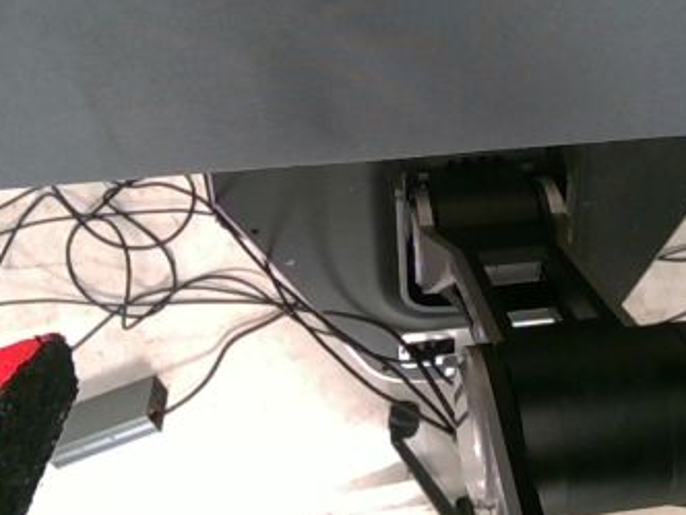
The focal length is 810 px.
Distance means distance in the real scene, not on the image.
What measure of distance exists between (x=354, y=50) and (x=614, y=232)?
78.9 cm

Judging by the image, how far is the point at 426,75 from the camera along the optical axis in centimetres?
22.5

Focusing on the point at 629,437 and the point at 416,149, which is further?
the point at 629,437

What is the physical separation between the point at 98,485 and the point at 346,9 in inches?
58.20

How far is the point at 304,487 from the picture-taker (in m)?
1.56

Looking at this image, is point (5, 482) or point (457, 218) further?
point (457, 218)

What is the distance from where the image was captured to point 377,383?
1.40 m

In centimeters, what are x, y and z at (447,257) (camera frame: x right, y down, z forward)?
(11.1, -0.1, 84.9)

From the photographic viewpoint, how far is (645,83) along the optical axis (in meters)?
0.23

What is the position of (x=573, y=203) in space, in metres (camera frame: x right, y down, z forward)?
(0.264, -0.062, 0.905)

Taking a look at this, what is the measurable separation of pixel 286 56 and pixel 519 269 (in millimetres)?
624

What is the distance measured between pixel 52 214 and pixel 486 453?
0.87 meters

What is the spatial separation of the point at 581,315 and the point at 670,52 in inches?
19.73

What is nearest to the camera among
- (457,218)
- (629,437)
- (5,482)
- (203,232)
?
(5,482)

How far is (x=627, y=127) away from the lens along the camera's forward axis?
0.783 feet

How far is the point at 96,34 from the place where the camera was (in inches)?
8.40

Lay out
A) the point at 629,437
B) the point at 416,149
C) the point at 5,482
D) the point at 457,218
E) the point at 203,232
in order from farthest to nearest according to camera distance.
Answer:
the point at 203,232 > the point at 457,218 > the point at 629,437 > the point at 416,149 > the point at 5,482

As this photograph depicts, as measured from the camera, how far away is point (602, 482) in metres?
0.51

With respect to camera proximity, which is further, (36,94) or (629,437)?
(629,437)

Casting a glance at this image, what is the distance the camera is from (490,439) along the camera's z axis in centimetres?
49.7

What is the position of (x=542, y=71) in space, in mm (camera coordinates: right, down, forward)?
(58, -54, 227)

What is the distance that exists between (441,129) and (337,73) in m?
0.04

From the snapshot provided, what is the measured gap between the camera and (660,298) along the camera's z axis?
1.34m
